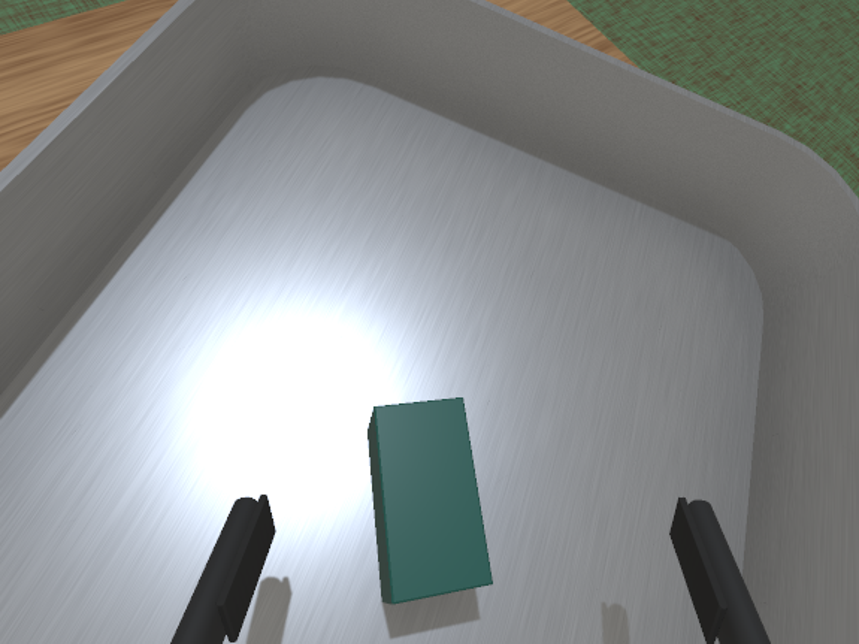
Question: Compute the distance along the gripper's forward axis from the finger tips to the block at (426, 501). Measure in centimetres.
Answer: 1.9 centimetres

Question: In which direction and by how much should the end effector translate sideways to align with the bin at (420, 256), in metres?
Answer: Left by 0.022 metres

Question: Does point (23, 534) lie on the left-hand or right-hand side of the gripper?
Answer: Left

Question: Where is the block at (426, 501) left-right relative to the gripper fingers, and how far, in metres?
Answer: Left by 0.013 metres

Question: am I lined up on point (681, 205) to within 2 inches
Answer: No

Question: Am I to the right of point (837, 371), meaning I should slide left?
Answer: No

